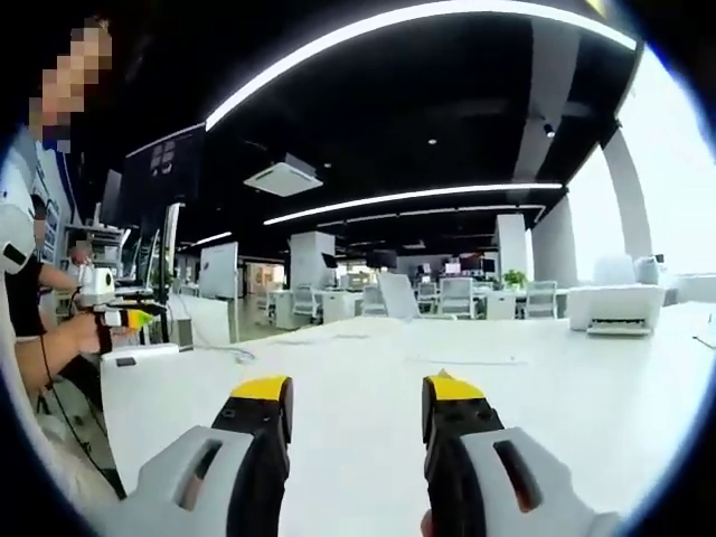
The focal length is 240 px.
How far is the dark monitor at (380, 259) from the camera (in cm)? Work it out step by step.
Actual size: about 60.1 cm
Endpoints: (366, 259), (396, 259)
Size in the image = 396 - 366 = 30 px
Distance = focal length * actual size / size in the image = 240 * 60.1 / 30 = 480.8 cm
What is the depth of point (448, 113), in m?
2.085
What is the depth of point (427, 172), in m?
3.518
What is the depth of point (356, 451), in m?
0.198
